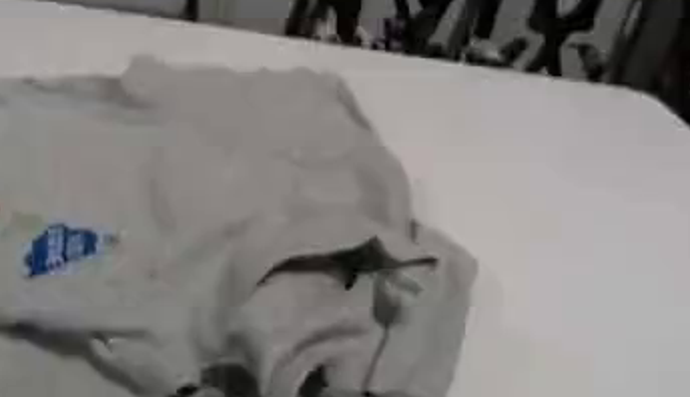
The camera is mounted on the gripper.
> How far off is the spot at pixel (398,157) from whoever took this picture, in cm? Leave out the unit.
46.8
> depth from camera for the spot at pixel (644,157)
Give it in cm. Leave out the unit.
54.7
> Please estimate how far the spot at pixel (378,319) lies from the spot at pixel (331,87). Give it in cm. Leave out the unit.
27.2
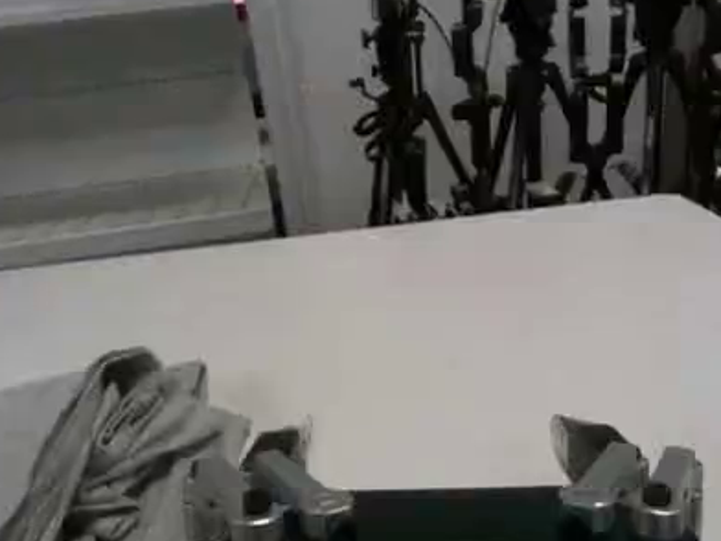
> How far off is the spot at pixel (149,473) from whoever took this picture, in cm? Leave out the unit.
32.2
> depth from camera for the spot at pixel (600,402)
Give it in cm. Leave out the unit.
33.0
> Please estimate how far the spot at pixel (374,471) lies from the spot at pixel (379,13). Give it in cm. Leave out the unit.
96.6
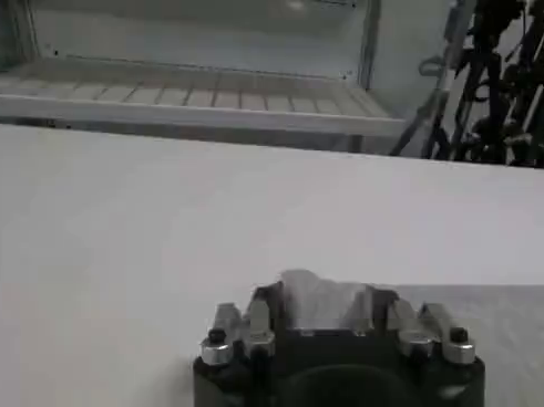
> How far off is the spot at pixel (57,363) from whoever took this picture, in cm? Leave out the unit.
18.1
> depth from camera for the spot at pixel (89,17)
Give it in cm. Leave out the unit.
99.9
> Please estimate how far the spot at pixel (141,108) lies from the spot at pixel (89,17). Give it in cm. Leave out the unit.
44.3
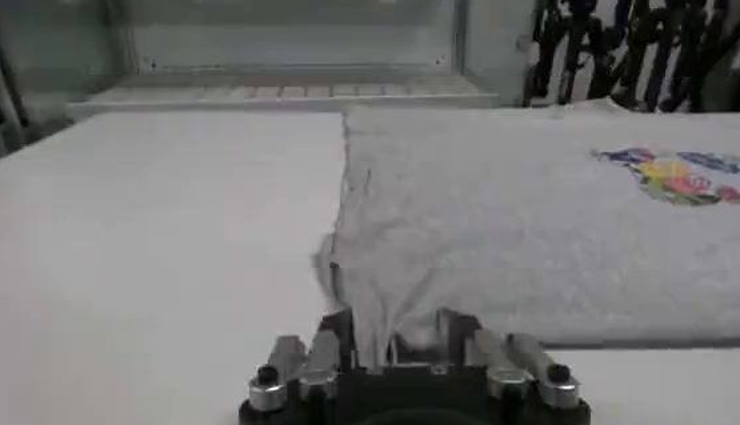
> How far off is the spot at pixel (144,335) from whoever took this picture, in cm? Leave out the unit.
22.3
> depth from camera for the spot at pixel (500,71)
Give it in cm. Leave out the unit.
96.9
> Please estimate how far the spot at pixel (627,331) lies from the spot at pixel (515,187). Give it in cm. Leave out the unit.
18.2
